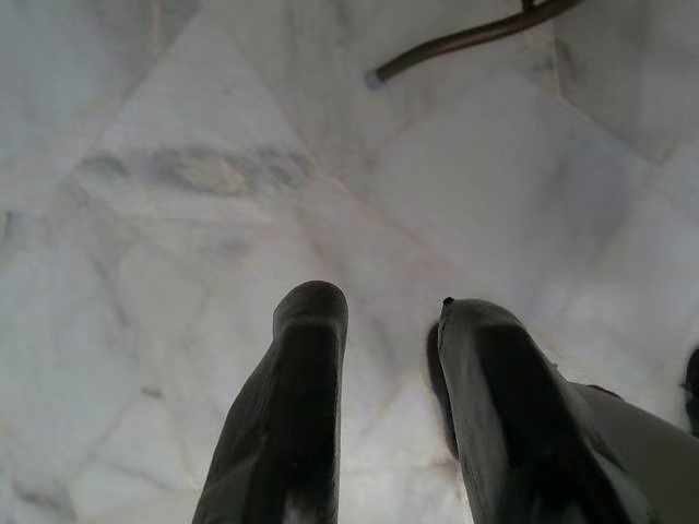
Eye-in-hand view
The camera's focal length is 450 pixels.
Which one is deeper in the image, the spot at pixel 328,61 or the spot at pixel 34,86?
The spot at pixel 34,86.
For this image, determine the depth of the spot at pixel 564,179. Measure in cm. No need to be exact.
63 centimeters.
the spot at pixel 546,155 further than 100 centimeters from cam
No.
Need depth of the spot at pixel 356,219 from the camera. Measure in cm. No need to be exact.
67 centimeters.
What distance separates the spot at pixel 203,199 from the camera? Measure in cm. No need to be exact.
70 centimeters.
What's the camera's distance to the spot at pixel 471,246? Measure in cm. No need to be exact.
65 centimeters.
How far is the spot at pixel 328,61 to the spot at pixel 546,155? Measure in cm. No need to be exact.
36 centimeters.
